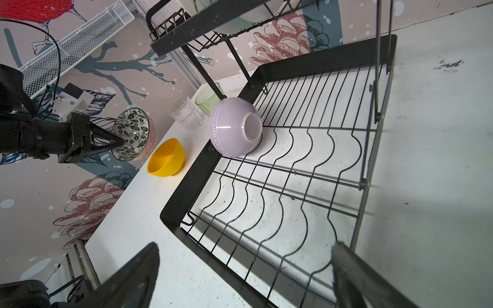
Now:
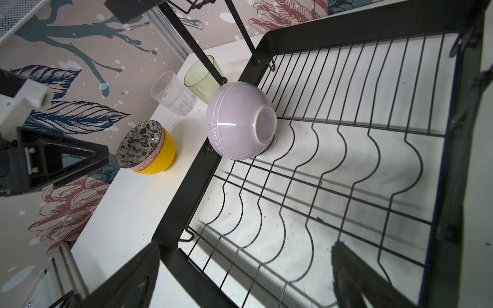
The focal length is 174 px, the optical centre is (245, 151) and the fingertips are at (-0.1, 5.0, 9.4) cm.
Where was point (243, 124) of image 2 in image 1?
[236, 126]
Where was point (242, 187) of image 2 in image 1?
[234, 178]
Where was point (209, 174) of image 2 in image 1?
[209, 170]
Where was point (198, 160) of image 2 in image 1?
[201, 156]
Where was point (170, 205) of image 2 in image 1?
[177, 189]
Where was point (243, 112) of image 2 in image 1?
[236, 117]
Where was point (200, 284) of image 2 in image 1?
[198, 249]
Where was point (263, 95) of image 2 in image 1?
[251, 106]
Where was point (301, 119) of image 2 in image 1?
[281, 126]
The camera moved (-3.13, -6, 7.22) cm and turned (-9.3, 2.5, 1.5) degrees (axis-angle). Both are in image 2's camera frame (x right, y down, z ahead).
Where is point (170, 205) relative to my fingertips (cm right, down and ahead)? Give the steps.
In image 1: (177, 189)
Lens distortion: small
With the camera's turn undone = (177, 189) rotated by (9.3, -2.5, -1.5) degrees = (170, 162)
Shift in y = 162 - 205 = -43 px
Pixels from centre = 162 - 151 = 11 px
Depth = (focal length * move down - pixels from centre * move ahead) / shift = (174 * (-6) - 11 * 7.22) / (-43) = (-1044 - 79.42) / (-43) = -1123.42 / (-43) = 26.1 cm
Right of the camera ≈ -11.3 cm
Down from the camera ≈ 7.6 cm
From the fingertips = (right, down, depth) - fingertips = (-11.3, 7.6, 26.1) - (-0.1, 5.0, 9.4) = (-11.2, 2.6, 16.7) cm
If I closed now, would that point be between the fingertips? no
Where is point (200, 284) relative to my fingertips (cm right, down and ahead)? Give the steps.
In image 1: (198, 249)
Lens distortion: small
With the camera's turn undone = (198, 249) rotated by (9.3, -2.5, -1.5) degrees = (196, 217)
Shift in y = 217 - 284 = -67 px
Pixels from centre = 217 - 151 = 66 px
Depth = (focal length * move down - pixels from centre * move ahead) / shift = (174 * (-6) - 66 * 7.22) / (-67) = (-1044 - 476.52) / (-67) = -1520.52 / (-67) = 22.7 cm
Right of the camera ≈ -5.9 cm
Down from the camera ≈ 16.4 cm
From the fingertips = (right, down, depth) - fingertips = (-5.9, 16.4, 22.7) - (-0.1, 5.0, 9.4) = (-5.8, 11.4, 13.3) cm
If I closed now, would that point be between the fingertips? no
